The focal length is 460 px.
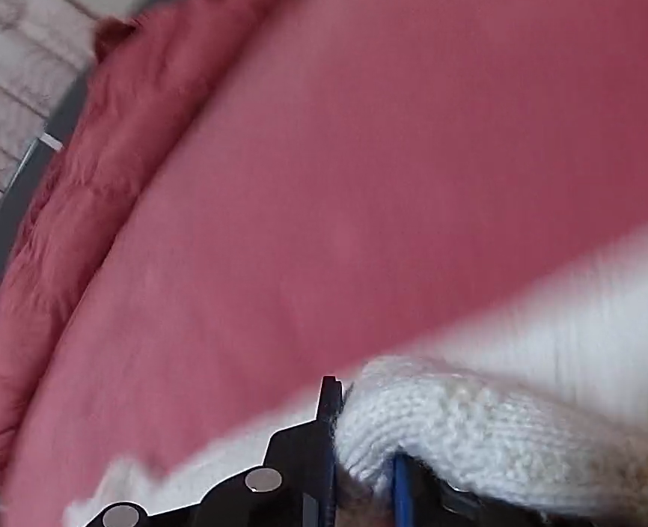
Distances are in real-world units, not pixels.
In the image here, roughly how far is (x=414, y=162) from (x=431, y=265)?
74 millimetres

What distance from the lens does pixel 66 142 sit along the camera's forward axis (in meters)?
1.478

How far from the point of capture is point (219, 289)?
335 millimetres

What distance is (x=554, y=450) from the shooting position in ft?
0.225

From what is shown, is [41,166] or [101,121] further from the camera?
[41,166]

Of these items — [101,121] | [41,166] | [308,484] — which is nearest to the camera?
[308,484]

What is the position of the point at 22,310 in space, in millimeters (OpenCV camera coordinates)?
(-717, 102, 920)

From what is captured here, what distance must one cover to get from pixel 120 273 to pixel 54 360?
1.126 feet

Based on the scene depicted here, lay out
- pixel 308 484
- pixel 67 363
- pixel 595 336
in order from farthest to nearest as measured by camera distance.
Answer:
pixel 67 363
pixel 595 336
pixel 308 484

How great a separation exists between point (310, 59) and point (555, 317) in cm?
46.8

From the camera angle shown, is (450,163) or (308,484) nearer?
(308,484)

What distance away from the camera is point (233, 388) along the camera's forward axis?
0.250 meters

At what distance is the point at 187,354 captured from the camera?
0.321 m

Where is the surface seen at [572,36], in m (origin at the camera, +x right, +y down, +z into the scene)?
(0.129, -0.123, 0.198)

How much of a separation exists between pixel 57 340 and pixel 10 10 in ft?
4.465

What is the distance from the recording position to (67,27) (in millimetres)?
1419

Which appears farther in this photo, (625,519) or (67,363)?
(67,363)

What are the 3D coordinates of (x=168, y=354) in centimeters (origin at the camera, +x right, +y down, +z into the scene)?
(-12.4, 7.1, 34.7)

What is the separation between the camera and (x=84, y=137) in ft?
4.054

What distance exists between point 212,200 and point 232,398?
0.275 metres

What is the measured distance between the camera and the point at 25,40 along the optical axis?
1.348 metres

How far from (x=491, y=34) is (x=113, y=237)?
891mm

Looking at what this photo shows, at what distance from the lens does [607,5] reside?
7.46 inches
